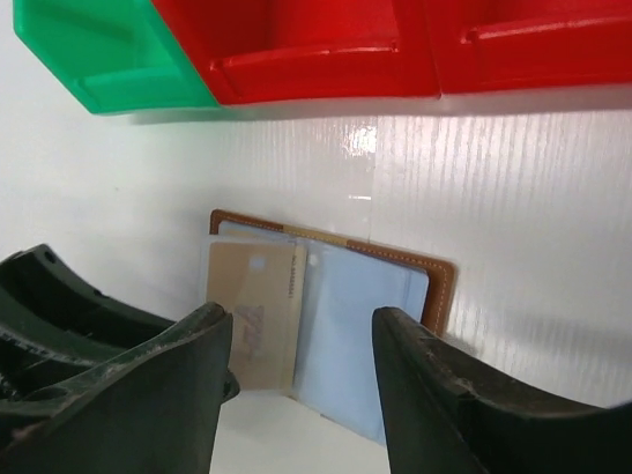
Prompt: Should the end effector go left or right so it's aligned with the gold credit card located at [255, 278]?
Response: Left.

Prompt: how far do I still have to push forward to be even with the gold credit card
Response: 3 inches.

Prompt: The distance from the gripper fingertips to the wallet located at [355, 278] is what?
Response: 4 inches.

